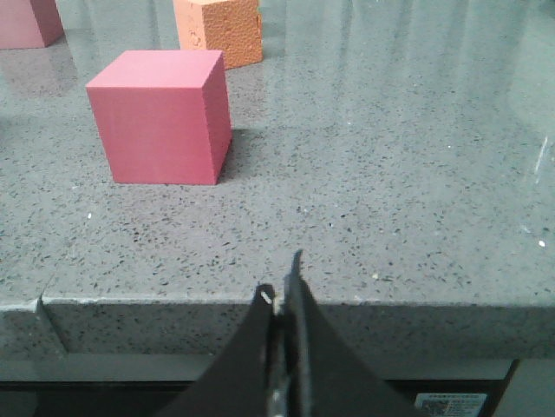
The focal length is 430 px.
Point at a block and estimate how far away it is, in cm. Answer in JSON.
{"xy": [159, 102], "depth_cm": 22.4}
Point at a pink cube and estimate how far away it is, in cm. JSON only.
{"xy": [29, 22], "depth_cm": 47.4}
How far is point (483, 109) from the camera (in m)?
0.322
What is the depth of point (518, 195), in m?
0.234
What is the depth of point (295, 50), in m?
0.457
